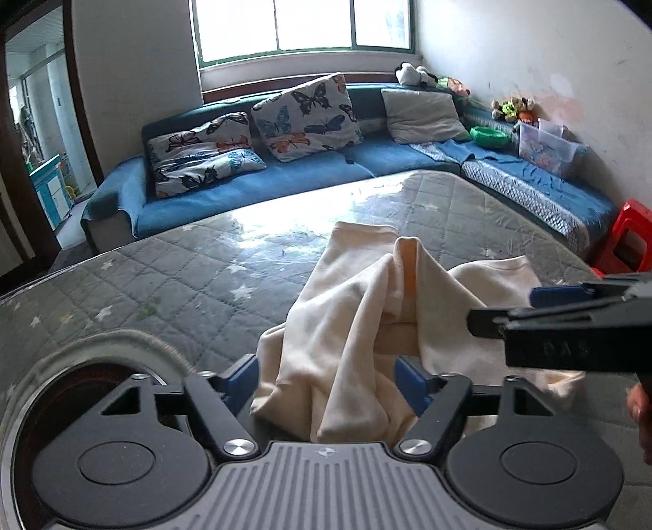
Is the blue sofa @ [253, 188] nearer the camera than the green bowl @ [489, 136] is?
Options: Yes | No
Yes
Let me know the depth of the spot at pixel [530, 426].
Options: 1.6 cm | 3.1 cm | 5.9 cm | 11.5 cm
5.9 cm
Say how much deeper the plain grey cushion @ [424, 116] sits than the grey quilted mattress @ [171, 285].
Options: 638.0 cm | 143.8 cm | 302.9 cm
143.8 cm
From where this photo was taken, how far away is the spot at pixel [344, 518]?
Options: 4.5 cm | 1.9 cm | 2.9 cm
4.5 cm
How far is the spot at pixel [204, 162] from where the picture was taken?
Options: 31.8 cm | 66.6 cm | 139.4 cm | 15.2 cm
139.4 cm
Which is closer to where the photo was taken from, the spot at pixel [128, 137] or the spot at pixel [146, 424]?
Options: the spot at pixel [128, 137] | the spot at pixel [146, 424]
the spot at pixel [146, 424]
